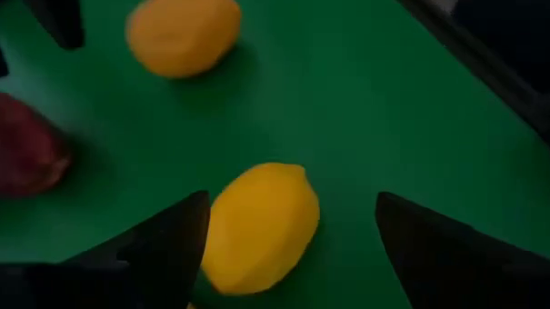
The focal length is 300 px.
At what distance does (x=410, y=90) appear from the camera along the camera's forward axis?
0.605 feet

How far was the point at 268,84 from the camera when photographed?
20.7 cm

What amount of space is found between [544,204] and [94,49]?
0.337 metres

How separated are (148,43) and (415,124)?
0.176m

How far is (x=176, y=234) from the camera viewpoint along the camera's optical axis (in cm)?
7.5

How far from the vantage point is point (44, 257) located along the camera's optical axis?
191mm

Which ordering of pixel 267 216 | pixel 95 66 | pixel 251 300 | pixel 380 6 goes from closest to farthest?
pixel 267 216, pixel 251 300, pixel 380 6, pixel 95 66

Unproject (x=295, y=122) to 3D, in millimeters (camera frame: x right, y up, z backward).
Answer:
(13, 21, -192)

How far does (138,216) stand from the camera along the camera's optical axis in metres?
0.189

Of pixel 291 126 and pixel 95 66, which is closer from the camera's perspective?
pixel 291 126

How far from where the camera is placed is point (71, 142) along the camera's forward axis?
0.731 ft

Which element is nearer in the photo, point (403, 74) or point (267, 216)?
point (267, 216)

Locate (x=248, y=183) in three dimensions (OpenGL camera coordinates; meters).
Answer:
(-0.013, -0.014, -0.145)

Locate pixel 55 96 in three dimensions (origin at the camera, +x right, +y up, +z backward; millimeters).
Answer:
(-186, 49, -245)

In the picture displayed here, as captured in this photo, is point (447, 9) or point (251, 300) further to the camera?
point (447, 9)

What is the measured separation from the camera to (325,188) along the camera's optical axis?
0.172m

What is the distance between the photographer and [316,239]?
16.3 centimetres

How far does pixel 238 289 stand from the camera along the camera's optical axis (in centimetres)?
13.3

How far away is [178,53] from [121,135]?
0.076m

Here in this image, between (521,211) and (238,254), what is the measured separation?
0.143 m

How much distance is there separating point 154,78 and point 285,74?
0.344 ft

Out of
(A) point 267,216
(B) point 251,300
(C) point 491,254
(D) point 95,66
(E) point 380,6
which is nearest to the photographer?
(C) point 491,254

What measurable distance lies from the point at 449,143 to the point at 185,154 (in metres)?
0.163
